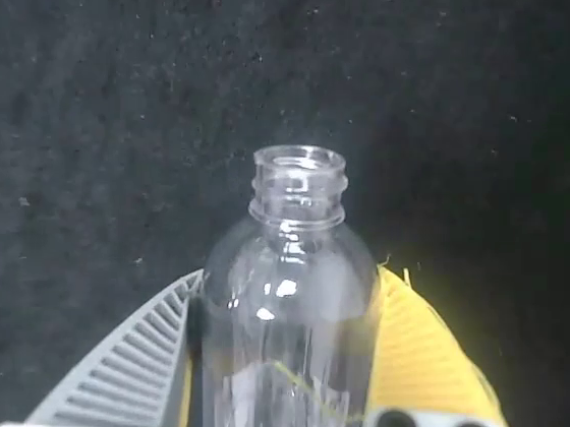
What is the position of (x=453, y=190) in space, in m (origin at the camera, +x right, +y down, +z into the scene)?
(0.059, -0.008, 0.164)

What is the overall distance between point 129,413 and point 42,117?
110 millimetres

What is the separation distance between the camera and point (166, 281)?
0.17 meters

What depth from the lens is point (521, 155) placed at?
162mm

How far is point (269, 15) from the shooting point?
15.3 cm

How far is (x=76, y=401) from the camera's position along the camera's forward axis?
10.1 centimetres

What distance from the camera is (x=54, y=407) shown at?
98 mm

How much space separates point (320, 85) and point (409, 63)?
30 millimetres

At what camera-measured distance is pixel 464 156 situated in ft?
0.53

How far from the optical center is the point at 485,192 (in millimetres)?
164

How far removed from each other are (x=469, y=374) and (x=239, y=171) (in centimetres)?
9.6

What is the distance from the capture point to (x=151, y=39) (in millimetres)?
155

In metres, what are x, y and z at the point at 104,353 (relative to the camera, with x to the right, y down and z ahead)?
(-0.045, 0.035, 0.114)

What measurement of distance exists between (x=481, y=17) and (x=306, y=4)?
0.186 ft

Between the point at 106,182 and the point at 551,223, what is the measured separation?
158 mm

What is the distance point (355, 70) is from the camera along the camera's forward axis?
0.512 feet

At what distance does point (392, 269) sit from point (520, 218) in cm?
4.8

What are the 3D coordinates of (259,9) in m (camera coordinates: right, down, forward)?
(-0.009, -0.067, 0.153)
